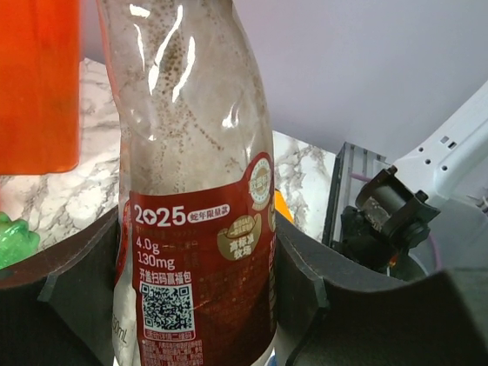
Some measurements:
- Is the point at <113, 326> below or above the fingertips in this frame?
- Below.
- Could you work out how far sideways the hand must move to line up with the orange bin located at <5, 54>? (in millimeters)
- 223 mm to the left.
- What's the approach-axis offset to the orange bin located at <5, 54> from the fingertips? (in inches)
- 10.1 in.
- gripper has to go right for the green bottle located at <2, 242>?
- Nope.
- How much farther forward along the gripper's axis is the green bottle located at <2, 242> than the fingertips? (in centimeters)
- 8.2 cm.
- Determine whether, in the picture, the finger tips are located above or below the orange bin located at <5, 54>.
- Below.
